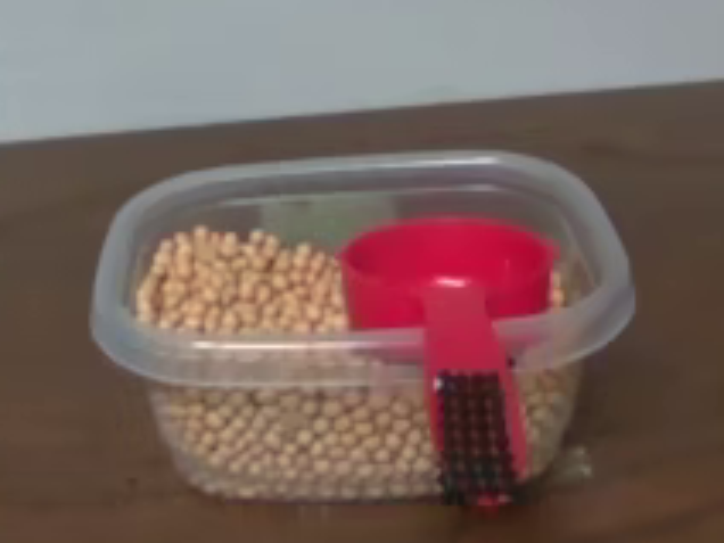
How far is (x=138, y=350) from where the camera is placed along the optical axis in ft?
1.003

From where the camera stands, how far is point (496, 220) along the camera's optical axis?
39.4 centimetres

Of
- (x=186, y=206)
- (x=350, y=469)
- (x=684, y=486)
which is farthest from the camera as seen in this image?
(x=186, y=206)

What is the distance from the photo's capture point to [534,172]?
38.4 cm

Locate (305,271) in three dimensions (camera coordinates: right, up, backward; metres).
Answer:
(-0.020, 0.000, -0.382)

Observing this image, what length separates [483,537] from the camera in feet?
1.110

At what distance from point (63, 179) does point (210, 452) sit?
0.272 m

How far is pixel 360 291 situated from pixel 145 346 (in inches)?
2.77

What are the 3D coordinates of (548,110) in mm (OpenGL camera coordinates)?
(97, 86, -612)

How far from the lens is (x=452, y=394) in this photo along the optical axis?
26.6 centimetres

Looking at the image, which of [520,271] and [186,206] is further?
[186,206]

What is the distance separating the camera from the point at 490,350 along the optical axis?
281 mm

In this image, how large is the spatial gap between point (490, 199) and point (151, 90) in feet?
0.888

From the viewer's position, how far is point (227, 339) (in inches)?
11.87

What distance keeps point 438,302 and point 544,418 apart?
50 mm

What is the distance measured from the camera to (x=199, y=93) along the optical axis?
1.984ft

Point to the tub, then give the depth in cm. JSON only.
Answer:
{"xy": [363, 350], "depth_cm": 29.9}

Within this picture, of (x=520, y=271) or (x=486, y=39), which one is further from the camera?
(x=486, y=39)
